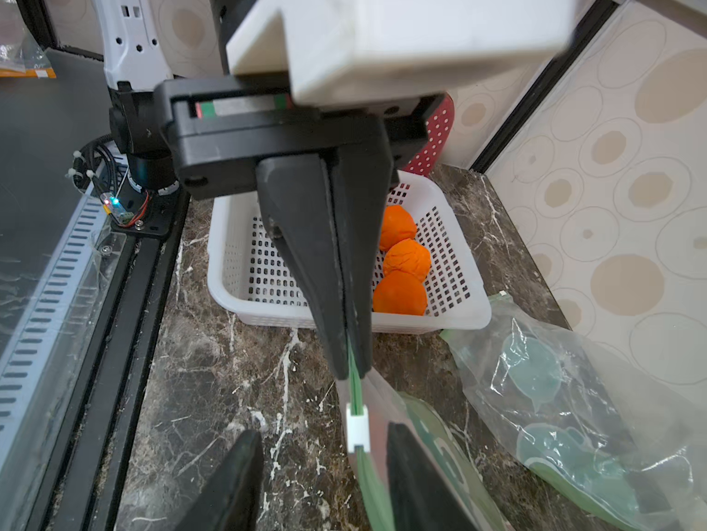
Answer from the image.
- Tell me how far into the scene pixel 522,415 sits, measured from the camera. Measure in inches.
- Roughly 16.4 inches
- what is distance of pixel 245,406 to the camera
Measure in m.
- Roughly 0.336 meters
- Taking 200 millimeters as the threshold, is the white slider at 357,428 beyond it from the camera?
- No
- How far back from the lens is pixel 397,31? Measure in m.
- Roughly 0.043 meters
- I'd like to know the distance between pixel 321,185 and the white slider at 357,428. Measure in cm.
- Roughly 8.0 centimeters
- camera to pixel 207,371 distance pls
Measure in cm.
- Roughly 34.0 centimeters
